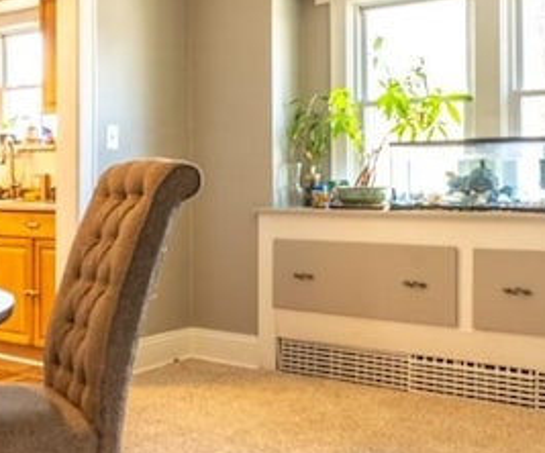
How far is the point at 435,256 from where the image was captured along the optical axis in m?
3.35

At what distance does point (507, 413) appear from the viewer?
3076 millimetres

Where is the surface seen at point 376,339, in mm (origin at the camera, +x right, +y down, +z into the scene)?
(505, 540, 3585)

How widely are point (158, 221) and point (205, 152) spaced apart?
2.60 m

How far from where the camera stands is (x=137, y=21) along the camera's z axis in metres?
4.10

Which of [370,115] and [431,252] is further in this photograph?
[370,115]

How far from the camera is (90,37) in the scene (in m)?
3.84

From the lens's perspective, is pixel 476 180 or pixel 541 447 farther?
pixel 476 180

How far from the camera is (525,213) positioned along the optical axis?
3.11 m

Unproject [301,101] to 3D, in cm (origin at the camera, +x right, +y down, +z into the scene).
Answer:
(17, -70, 420)

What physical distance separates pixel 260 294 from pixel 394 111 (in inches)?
47.3

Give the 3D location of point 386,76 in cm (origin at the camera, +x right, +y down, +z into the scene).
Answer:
(62, -81, 395)

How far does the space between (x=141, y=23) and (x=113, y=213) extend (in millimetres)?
2411

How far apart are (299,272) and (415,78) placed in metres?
1.16

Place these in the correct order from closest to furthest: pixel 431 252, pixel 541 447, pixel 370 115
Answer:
1. pixel 541 447
2. pixel 431 252
3. pixel 370 115

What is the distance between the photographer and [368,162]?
3972mm

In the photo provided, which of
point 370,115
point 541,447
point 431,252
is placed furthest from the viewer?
point 370,115

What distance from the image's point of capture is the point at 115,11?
13.0 feet

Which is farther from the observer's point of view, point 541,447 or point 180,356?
point 180,356

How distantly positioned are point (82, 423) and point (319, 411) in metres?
1.64

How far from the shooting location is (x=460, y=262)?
3.29m

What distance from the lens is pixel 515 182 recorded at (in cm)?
332

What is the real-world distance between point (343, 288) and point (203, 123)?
1.33 m
